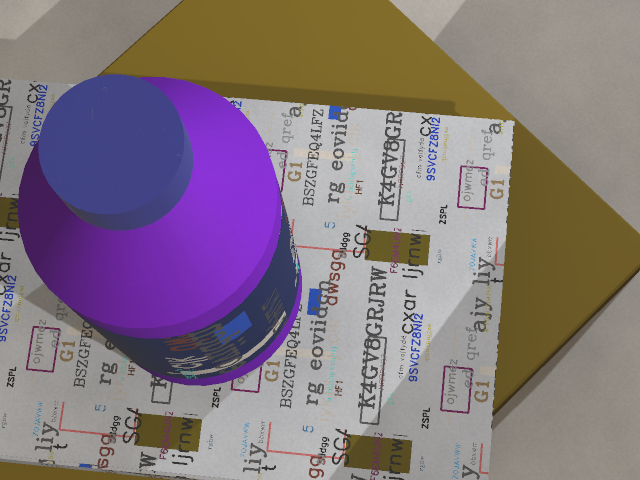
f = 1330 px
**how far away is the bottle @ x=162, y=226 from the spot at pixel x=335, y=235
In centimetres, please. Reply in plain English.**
That's roughly 12.6 centimeters.

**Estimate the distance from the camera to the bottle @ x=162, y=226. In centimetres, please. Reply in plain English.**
Estimated at 28.4 centimeters.

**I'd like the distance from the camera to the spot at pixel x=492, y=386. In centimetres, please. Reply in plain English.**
About 39.1 centimeters.

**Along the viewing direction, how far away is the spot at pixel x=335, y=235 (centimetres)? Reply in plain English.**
40.4 centimeters.

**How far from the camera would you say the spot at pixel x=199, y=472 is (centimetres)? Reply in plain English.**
Looks like 38.9 centimeters.

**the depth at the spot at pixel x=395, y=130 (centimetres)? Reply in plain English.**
Depth: 41.2 centimeters.

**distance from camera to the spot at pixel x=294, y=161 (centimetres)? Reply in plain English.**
Depth: 41.1 centimeters.

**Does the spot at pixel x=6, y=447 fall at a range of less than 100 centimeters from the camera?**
yes

